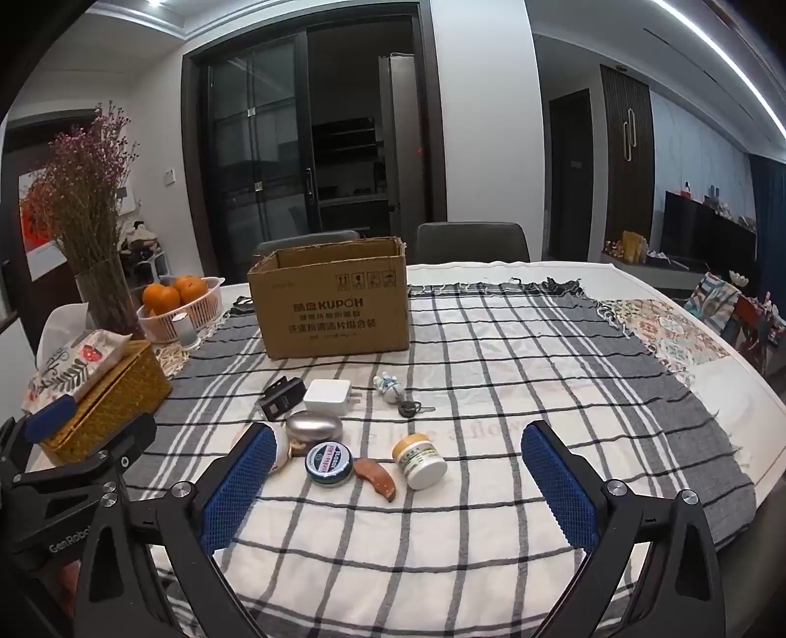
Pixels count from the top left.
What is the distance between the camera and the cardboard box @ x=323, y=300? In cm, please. 41.8 cm
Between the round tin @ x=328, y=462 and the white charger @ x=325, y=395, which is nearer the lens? the round tin
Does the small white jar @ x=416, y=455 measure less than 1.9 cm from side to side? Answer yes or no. no
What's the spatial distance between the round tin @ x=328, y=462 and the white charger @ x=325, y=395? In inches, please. 4.0 in
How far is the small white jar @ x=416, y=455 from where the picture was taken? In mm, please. 253 mm
